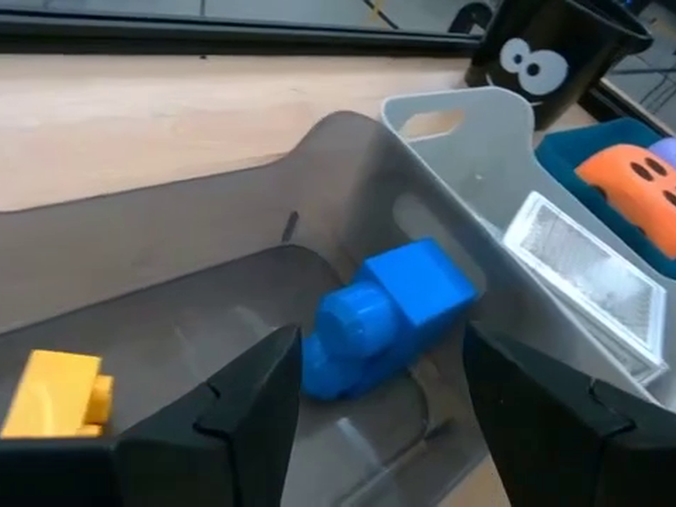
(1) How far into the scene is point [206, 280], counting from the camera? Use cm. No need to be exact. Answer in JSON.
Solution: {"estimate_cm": 22}
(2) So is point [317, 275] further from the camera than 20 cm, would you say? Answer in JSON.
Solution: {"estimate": true}
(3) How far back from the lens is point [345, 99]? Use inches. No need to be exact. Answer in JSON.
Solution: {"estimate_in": 15}
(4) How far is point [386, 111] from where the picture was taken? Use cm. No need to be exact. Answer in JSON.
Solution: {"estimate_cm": 23}
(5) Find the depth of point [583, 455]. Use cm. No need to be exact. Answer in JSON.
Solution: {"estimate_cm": 6}
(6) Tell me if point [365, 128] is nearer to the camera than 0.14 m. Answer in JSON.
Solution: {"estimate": false}
